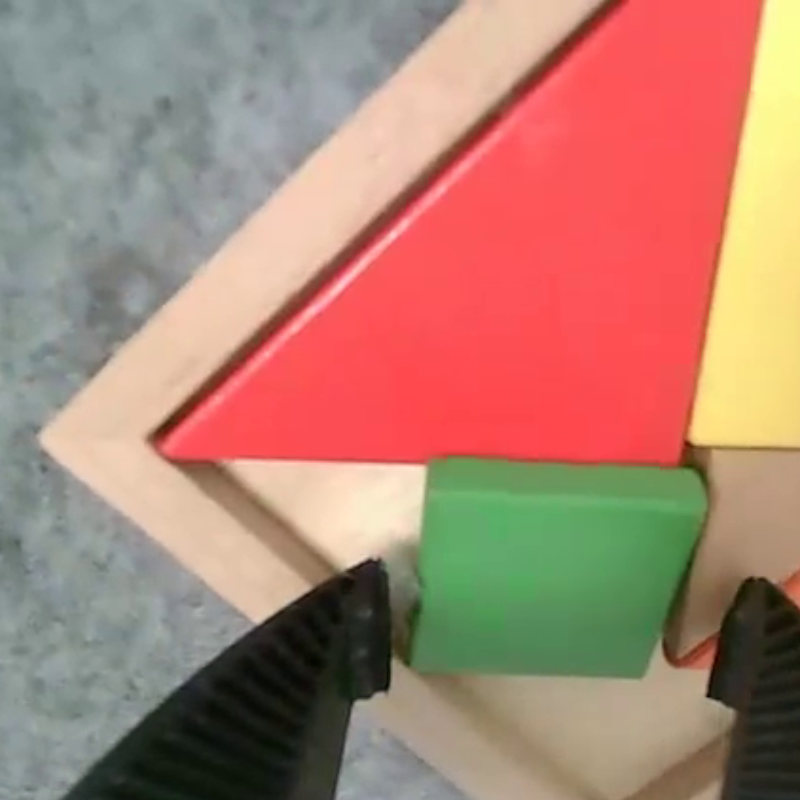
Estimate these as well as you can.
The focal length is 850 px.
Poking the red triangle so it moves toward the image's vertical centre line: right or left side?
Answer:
Right
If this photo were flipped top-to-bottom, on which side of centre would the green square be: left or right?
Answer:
Right
